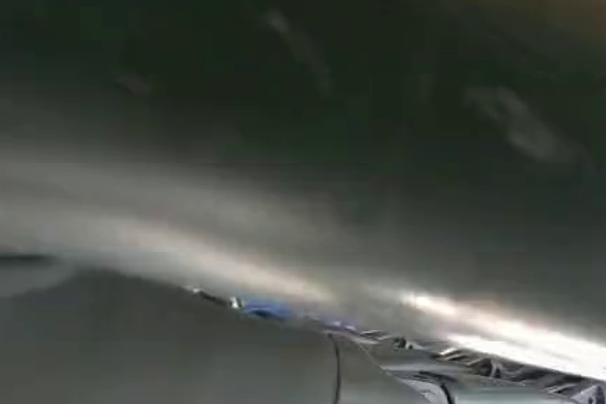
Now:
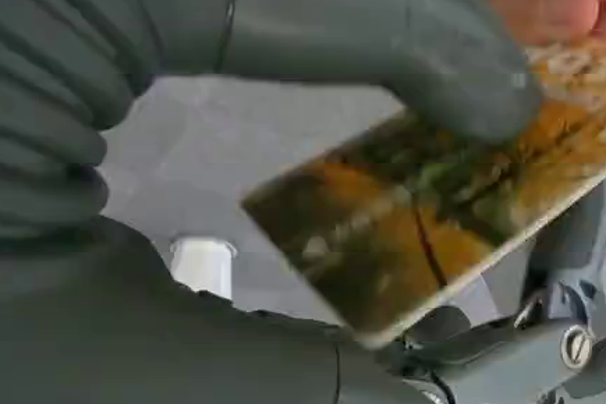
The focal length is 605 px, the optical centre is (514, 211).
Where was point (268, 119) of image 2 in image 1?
out of view
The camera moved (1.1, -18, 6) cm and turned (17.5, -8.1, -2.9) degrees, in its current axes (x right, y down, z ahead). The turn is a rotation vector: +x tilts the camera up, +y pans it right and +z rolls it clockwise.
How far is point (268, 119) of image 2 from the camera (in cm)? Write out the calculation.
In image 1: out of view, so can't triangulate
Depth: about 186.3 cm
